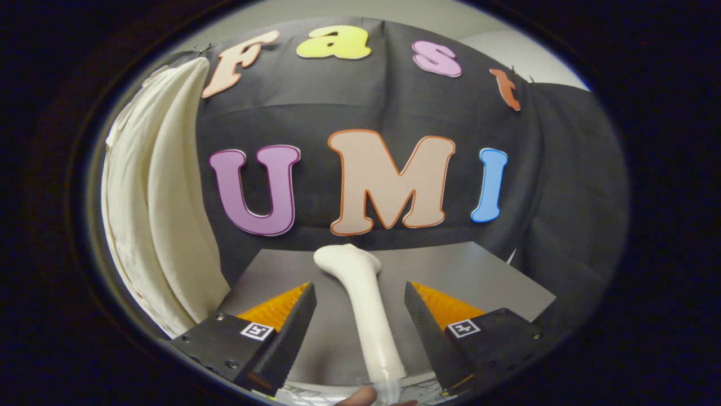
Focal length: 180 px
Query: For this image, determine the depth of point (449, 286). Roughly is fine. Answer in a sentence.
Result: In this image, the depth of point (449, 286) is roughly 0.26 m.
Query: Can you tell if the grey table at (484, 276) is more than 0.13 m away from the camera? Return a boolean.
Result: True
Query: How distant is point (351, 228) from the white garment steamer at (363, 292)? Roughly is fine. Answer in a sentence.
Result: The actual distance between the white garment steamer at (363, 292) and point (351, 228) is close to 0.32 m.
